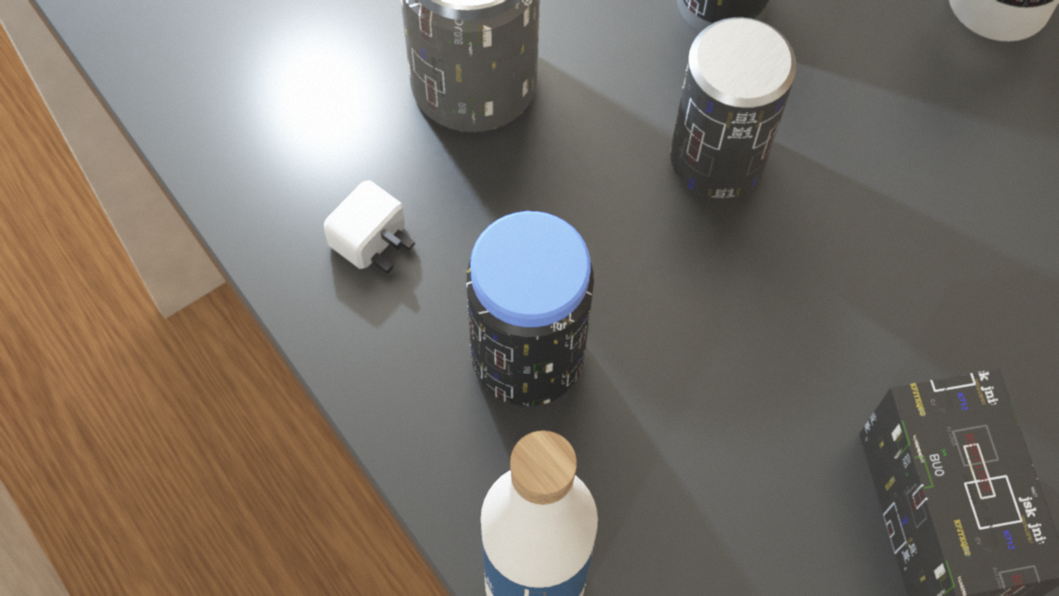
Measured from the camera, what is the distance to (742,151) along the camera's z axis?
901 mm

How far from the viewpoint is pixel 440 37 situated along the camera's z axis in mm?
879

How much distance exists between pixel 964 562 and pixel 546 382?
0.26m

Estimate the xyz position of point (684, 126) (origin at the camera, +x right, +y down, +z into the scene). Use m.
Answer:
(0.100, -0.111, 0.910)

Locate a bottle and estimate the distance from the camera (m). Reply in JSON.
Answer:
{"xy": [539, 522], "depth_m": 0.673}

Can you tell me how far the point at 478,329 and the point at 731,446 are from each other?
0.615ft

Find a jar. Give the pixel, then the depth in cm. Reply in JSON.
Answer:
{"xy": [529, 307], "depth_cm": 77.5}

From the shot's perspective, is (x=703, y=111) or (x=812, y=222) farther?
(x=812, y=222)

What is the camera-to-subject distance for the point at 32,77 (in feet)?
4.53

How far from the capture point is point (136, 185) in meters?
1.63

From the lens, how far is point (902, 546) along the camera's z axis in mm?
842

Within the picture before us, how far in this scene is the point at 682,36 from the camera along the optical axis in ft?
3.34

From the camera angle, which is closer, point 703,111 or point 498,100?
point 703,111

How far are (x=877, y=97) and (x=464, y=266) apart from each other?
0.32 meters

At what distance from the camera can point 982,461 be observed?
2.616ft

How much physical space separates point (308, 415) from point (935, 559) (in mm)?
1186

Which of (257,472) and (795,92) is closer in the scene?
(795,92)

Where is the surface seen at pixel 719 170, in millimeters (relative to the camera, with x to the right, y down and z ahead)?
(125, -84, 923)

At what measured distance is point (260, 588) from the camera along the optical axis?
1758mm
